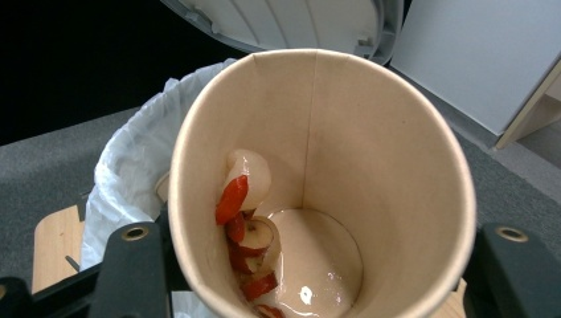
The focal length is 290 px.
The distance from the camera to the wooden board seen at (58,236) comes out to 43.9 centimetres.
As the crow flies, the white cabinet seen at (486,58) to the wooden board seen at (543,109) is 34.7 centimetres.
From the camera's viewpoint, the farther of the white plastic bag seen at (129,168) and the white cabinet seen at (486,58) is the white cabinet.
